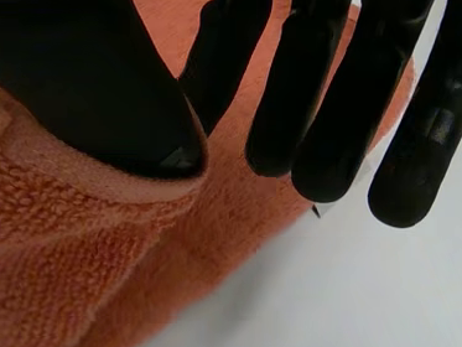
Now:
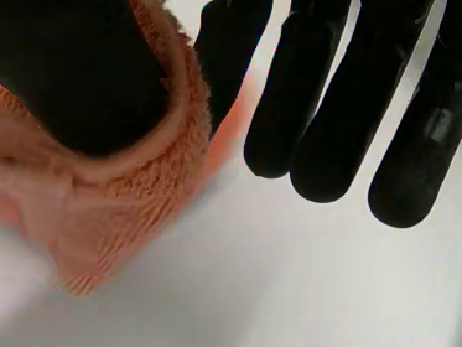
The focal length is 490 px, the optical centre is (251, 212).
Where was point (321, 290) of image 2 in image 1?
[445, 341]
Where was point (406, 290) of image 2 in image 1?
out of view
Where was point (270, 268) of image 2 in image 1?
[391, 304]
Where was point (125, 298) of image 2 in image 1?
[223, 320]
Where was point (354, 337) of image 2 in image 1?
out of view
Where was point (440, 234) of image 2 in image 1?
out of view
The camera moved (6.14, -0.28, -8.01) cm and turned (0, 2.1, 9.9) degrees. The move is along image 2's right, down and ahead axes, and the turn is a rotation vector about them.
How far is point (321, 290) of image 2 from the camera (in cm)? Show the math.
In image 1: (445, 341)
Lens distortion: small
With the camera's turn undone = (445, 341) rotated by (0, -2.1, -9.9) degrees = (443, 306)
Shift in x = 443 − 321 = 122 px
Pixels from centre = 443 − 251 = 192 px
Depth = (focal length × move right − pixels from centre × move ahead) ÷ shift = (490 × 6.14 − 192 × (-8.01)) ÷ 122 = (3008.6 − (-1537.92)) ÷ 122 = 4546.52 ÷ 122 = 37.3 cm
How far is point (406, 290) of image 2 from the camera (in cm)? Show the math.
In image 1: out of view, so can't triangulate
Estimated depth ≈ 42.7 cm
